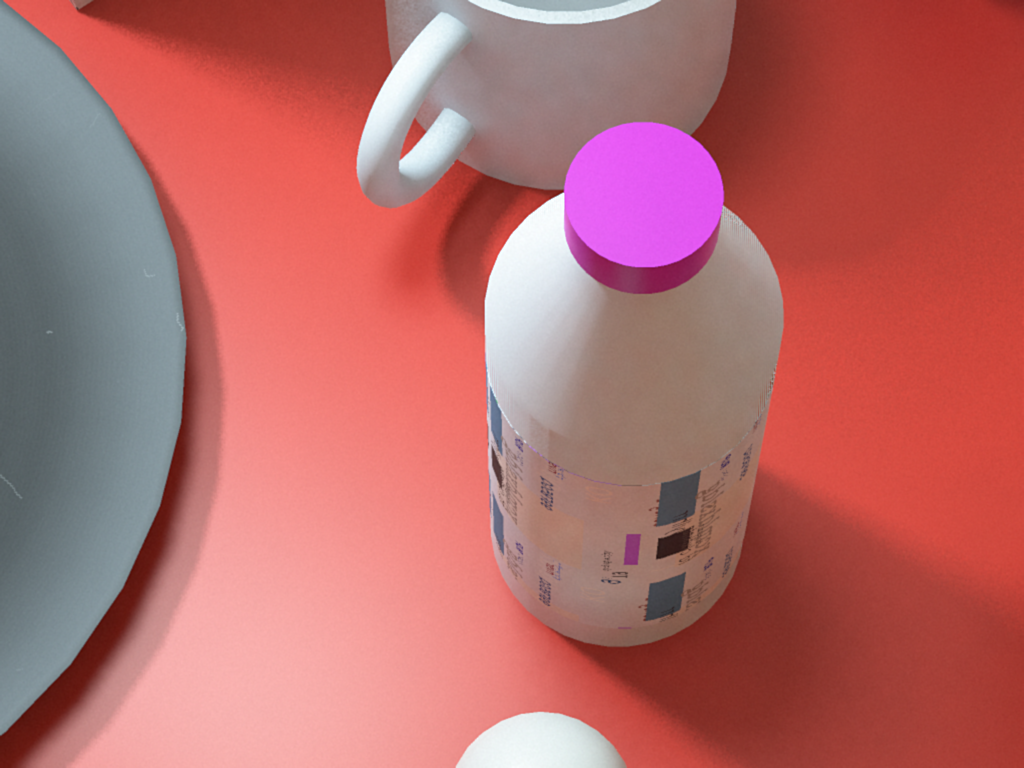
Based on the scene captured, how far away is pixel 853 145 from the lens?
84.5 cm

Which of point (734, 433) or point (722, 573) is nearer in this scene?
point (734, 433)

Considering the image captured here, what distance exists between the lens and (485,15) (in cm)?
76.1

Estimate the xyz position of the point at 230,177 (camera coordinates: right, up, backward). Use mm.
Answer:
(-71, 52, -842)

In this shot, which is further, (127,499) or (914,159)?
(914,159)

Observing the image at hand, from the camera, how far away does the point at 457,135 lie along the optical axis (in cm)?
81.8

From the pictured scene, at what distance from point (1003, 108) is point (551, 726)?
211 mm

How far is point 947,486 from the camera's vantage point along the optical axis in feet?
2.66

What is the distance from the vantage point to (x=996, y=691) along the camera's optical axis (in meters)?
0.79

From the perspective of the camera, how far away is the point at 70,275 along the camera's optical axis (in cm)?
81.9

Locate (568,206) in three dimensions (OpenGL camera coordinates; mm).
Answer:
(11, 33, -627)

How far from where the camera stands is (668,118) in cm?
82.2

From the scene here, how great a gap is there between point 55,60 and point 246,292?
0.07 metres

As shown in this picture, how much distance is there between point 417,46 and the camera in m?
0.77

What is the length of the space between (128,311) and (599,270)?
212 mm

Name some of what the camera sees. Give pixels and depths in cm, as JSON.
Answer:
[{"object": "bottle", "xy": [628, 390], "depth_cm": 65.9}]

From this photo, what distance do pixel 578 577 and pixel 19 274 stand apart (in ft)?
0.55

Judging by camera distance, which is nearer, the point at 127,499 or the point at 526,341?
the point at 526,341
